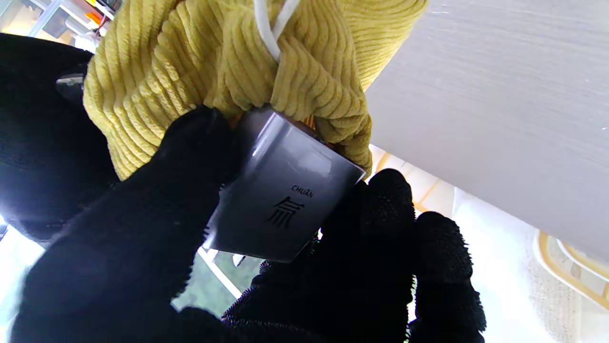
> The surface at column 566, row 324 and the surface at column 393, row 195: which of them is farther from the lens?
surface at column 566, row 324
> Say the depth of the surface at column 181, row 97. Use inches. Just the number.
3.6
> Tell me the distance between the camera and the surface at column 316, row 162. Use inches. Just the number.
3.9
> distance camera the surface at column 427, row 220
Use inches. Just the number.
4.2
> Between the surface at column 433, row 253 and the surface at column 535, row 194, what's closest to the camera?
surface at column 433, row 253
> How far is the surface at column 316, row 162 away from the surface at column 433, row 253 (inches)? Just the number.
2.2
